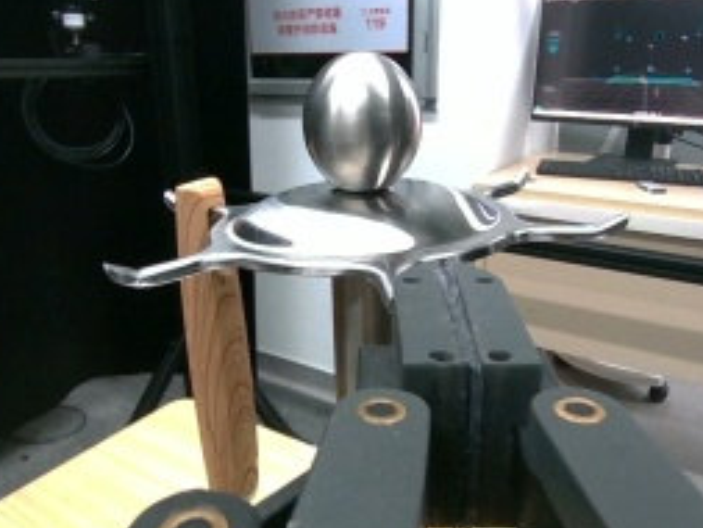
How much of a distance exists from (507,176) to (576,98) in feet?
1.14

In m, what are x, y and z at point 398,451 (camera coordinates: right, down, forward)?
(0.005, 0.020, 0.063)

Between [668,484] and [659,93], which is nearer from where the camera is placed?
[668,484]

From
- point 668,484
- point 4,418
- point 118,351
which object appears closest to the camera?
point 668,484

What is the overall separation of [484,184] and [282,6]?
0.74 meters

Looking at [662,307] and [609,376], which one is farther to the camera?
[609,376]

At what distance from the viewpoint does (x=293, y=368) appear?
81.29 inches

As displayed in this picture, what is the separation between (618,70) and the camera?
5.229ft

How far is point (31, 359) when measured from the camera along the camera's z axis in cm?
165.6

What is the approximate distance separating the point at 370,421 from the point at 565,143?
2.04 metres

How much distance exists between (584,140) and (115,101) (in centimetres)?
140.2

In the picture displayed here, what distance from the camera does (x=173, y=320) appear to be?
1.86m

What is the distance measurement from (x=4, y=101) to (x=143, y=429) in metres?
1.05

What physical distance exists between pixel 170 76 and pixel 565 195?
99.8 centimetres

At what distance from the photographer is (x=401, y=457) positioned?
0.06 meters

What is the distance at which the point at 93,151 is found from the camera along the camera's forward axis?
62.33 inches

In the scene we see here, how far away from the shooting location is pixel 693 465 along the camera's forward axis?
1526 mm

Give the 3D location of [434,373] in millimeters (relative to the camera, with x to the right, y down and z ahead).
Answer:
(11, 14, 78)

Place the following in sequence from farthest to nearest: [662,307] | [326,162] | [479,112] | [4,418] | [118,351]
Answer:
[118,351], [4,418], [479,112], [662,307], [326,162]

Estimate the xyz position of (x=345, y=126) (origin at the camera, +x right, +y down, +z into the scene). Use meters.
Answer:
(-0.001, -0.035, 0.154)

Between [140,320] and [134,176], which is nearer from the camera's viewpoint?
[134,176]

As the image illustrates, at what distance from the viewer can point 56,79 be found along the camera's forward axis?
4.991 ft

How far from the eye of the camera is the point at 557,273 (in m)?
1.45
